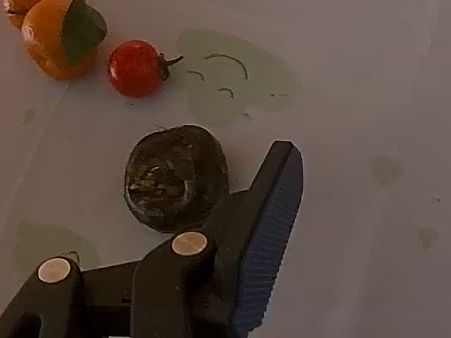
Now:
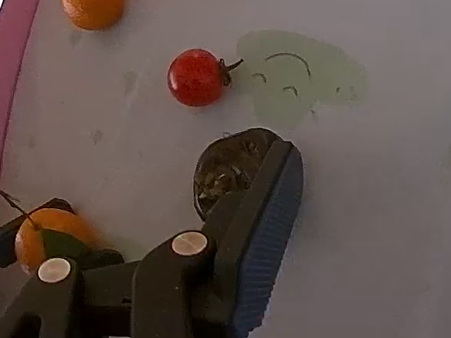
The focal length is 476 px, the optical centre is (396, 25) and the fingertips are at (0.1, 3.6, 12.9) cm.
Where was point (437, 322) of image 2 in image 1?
[355, 328]
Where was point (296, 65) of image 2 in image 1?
[233, 67]
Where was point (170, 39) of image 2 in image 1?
[113, 28]
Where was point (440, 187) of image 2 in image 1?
[364, 197]
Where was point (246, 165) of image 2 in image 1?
[179, 160]
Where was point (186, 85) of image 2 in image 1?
[125, 75]
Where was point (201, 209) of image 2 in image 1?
[131, 200]
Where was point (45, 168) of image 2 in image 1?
out of view
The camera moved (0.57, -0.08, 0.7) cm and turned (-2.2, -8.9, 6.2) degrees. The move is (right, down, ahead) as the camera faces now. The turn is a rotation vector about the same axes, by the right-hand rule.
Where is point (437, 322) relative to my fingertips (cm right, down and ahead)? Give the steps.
Same point in image 1: (355, 328)
Lens distortion: too large to triangulate
Estimated depth ≈ 14.5 cm
Right of the camera ≈ 1.5 cm
Down from the camera ≈ 10.6 cm
From the fingertips = (right, down, depth) − fingertips = (1.5, 10.6, 14.5) − (0.1, 3.6, 12.9) = (1.4, 7.0, 1.6) cm
Between the fingers? no
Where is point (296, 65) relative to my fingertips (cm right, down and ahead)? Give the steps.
Same point in image 1: (233, 67)
Lens distortion: too large to triangulate
Estimated depth ≈ 20.9 cm
Right of the camera = (x − centre x) × depth ÷ focal length = (296 − 396) × 20.9 ÷ 476 = -4.4 cm
Down from the camera = (y − centre y) × depth ÷ focal length = (65 − 25) × 20.9 ÷ 476 = 1.8 cm
From the fingertips = (right, down, depth) − fingertips = (-4.4, 1.8, 20.9) − (0.1, 3.6, 12.9) = (-4.5, -1.8, 8.0) cm
Between the fingers? no
